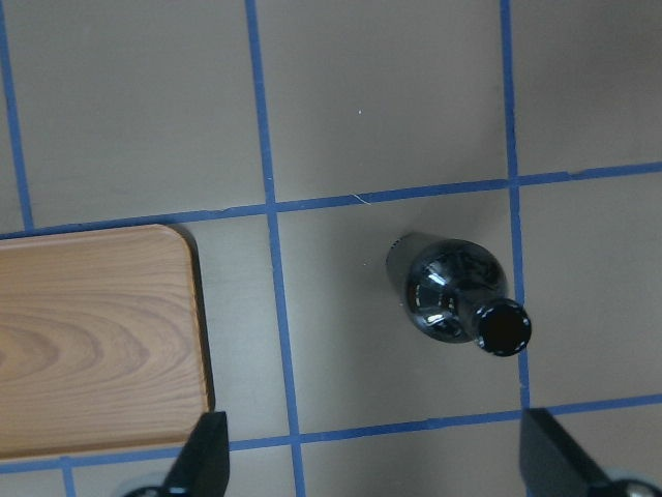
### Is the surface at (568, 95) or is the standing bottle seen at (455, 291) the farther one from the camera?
the surface at (568, 95)

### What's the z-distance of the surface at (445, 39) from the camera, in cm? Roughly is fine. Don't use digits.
forty-six centimetres

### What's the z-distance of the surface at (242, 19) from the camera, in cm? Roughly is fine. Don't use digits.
forty-six centimetres

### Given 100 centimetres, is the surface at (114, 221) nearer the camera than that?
yes

